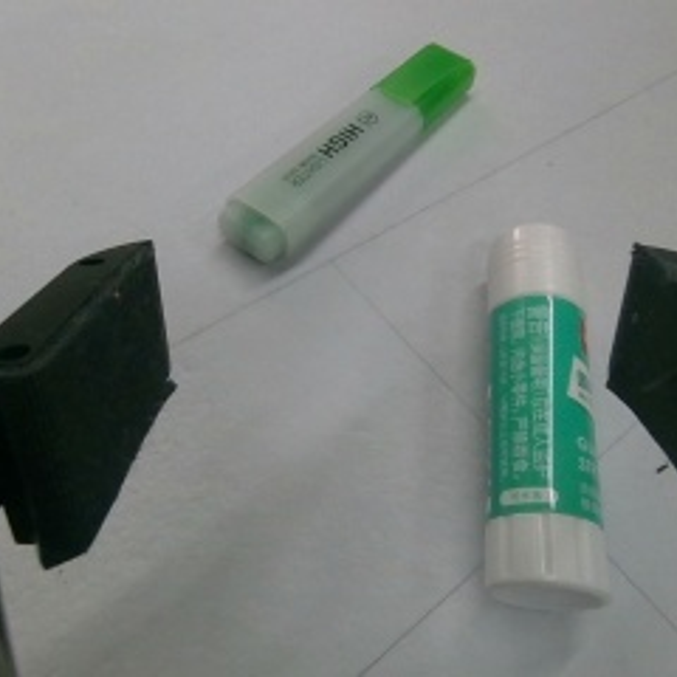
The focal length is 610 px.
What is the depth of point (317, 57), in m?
0.243
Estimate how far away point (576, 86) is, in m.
0.249
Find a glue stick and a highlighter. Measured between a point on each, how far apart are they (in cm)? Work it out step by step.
Glue stick: at (545, 410), depth ~ 13.8 cm
Highlighter: at (351, 153), depth ~ 19.5 cm
Offset across the image ~ 8.7 cm
Depth offset = 19.5 - 13.8 = 5.7 cm
Distance = sqrt(offset across the image**2 + depth offset**2) = sqrt(8.7**2 + 5.7**2) = 10.4 cm
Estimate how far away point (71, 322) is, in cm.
7.8
